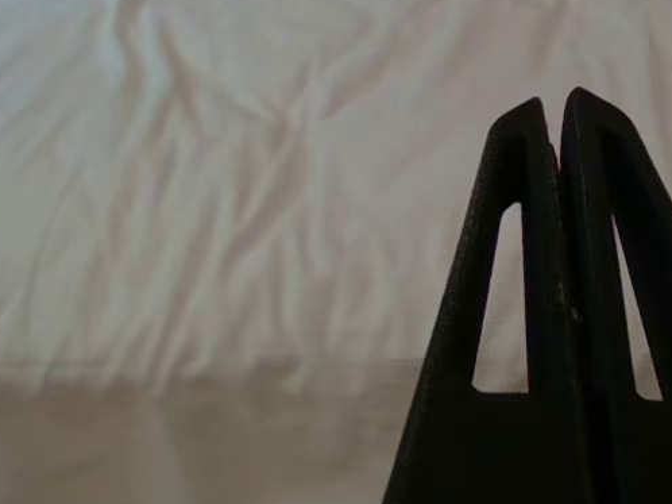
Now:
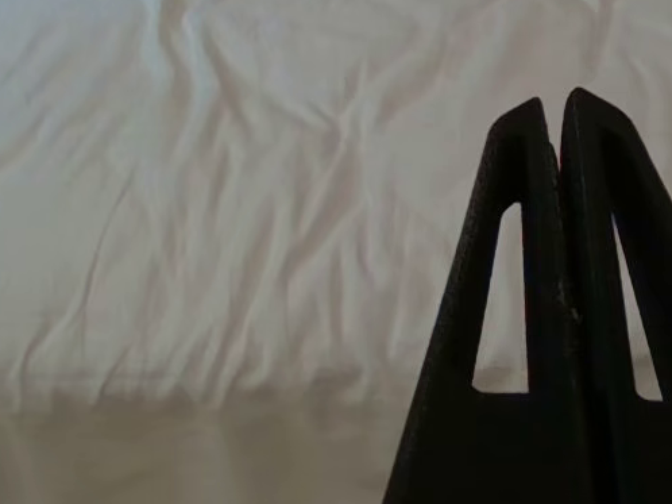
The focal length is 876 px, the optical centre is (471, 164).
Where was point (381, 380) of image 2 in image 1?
[320, 368]
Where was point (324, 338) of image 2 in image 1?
[264, 327]
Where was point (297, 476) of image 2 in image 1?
[241, 463]
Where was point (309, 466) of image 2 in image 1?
[253, 454]
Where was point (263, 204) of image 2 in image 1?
[209, 195]
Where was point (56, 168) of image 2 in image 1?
[6, 159]
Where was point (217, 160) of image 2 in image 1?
[166, 151]
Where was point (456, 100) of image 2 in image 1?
[405, 92]
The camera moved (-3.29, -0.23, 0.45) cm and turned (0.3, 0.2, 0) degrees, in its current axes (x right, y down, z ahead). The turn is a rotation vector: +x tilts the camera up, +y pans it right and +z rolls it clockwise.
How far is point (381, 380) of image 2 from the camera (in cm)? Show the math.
Same point in image 1: (320, 368)
Lens distortion: small
Corrected for the turn = (320, 368) rotated by (-0.3, -0.2, 0) degrees = (317, 373)
Disparity in x = 317 − 381 = -64 px
Pixels from centre = 317 − 471 = -154 px
Depth = (focal length × move right − pixels from centre × move ahead) ÷ disparity = (876 × (-3.29) − (-154) × 0.45) ÷ (-64) = (-2882.04 − (-69.3)) ÷ (-64) = -2812.74 ÷ (-64) = 43.9 cm
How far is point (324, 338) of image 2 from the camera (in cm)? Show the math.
Same point in image 1: (264, 327)
Lens distortion: small
Corrected for the turn = (264, 327) rotated by (-0.3, -0.2, 0) degrees = (261, 332)
Disparity in x = 261 − 324 = -63 px
Pixels from centre = 261 − 471 = -210 px
Depth = (focal length × move right − pixels from centre × move ahead) ÷ disparity = (876 × (-3.29) − (-210) × 0.45) ÷ (-63) = (-2882.04 − (-94.5)) ÷ (-63) = -2787.54 ÷ (-63) = 44.2 cm
